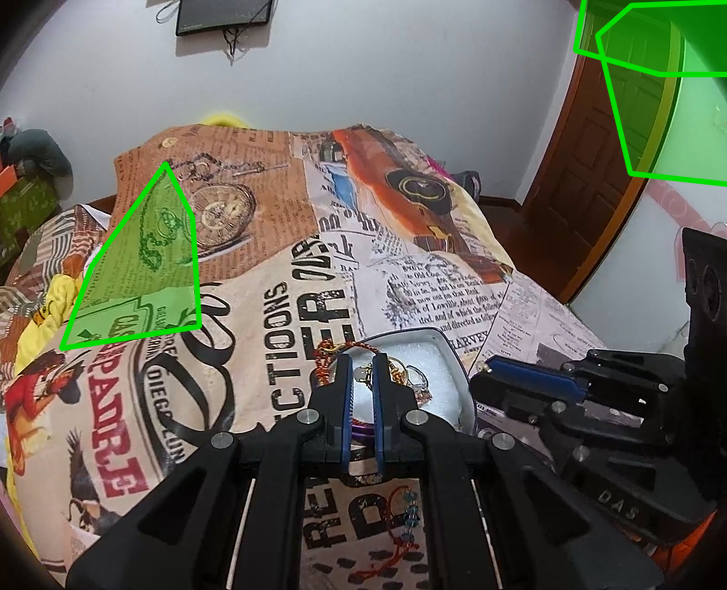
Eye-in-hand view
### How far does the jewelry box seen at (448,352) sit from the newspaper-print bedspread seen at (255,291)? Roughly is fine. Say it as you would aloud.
One hundred seventy-eight millimetres.

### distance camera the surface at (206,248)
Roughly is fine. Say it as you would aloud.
Three hundred sixty-nine millimetres.

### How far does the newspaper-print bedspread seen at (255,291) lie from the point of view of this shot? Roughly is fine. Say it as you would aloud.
Two hundred forty-eight millimetres.

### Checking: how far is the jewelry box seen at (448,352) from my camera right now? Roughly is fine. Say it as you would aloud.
One hundred eighty-eight millimetres.

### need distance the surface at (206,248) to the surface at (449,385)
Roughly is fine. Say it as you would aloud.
Three hundred seventy-five millimetres.

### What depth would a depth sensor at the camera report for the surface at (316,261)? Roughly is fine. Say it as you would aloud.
Two hundred eighty-two millimetres.

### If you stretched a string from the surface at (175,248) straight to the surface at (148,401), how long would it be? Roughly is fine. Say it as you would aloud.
Two hundred eighty-seven millimetres.

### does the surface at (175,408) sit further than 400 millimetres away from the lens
No.

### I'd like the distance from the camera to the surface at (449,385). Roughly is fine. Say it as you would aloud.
One hundred seventy-five millimetres.

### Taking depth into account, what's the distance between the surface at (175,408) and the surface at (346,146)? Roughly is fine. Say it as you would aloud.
Six hundred fifty-five millimetres.

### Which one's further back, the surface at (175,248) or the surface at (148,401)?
The surface at (175,248).

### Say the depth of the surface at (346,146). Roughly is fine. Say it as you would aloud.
Six hundred twenty-seven millimetres.

